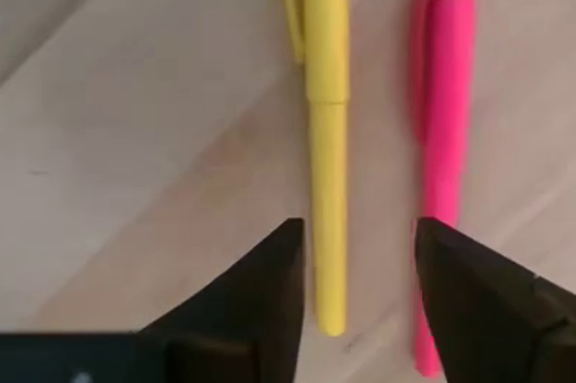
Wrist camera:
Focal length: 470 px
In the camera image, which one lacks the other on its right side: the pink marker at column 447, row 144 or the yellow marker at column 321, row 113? the pink marker
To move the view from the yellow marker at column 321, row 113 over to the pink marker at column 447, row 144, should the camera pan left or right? right
